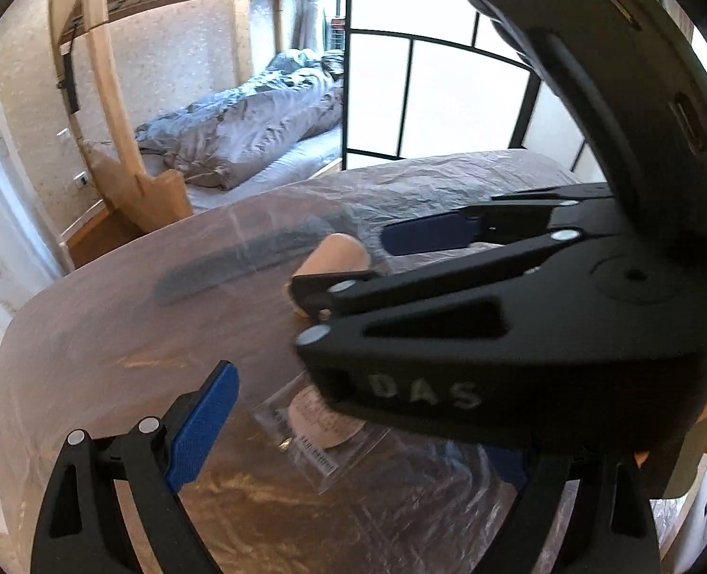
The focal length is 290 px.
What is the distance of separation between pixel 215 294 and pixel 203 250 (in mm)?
41

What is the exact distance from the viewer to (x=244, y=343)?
0.449ft

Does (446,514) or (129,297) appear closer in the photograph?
(446,514)

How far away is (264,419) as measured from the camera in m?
0.115

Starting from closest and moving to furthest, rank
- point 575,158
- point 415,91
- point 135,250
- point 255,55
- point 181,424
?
point 181,424 < point 135,250 < point 415,91 < point 575,158 < point 255,55

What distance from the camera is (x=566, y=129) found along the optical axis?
1.054 meters

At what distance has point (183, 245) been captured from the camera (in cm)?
17.7

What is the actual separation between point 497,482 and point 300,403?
0.322 ft

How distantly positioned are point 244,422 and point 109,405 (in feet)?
0.271

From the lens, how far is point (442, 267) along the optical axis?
0.059 metres

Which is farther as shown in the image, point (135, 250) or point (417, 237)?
point (135, 250)

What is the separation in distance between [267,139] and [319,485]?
3.998 feet

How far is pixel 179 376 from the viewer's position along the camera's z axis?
0.401ft

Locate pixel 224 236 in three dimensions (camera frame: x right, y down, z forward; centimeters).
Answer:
(-8.7, -3.5, 18.3)

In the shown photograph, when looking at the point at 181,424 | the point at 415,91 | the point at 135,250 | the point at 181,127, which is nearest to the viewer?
the point at 181,424

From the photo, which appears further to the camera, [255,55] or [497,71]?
[255,55]

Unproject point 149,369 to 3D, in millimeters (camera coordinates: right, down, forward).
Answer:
(-107, 43, 122)

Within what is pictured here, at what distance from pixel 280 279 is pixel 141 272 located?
10.3cm

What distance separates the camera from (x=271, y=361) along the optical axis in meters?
0.132

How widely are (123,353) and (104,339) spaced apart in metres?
0.023

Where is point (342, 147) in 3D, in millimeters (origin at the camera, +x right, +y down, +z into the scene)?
(-46, -602, 1156)

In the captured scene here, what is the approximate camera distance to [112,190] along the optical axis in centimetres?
107.2

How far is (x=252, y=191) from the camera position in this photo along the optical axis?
0.942 meters
